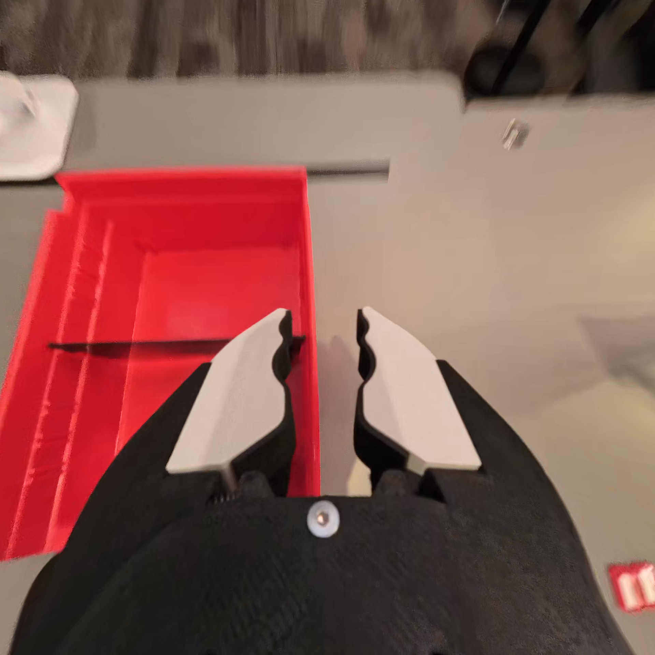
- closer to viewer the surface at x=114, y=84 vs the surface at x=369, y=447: the surface at x=369, y=447
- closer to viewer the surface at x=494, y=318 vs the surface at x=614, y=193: the surface at x=494, y=318
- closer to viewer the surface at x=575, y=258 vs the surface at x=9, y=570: the surface at x=9, y=570
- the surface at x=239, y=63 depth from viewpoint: 142 centimetres
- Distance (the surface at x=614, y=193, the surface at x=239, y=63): 177 centimetres
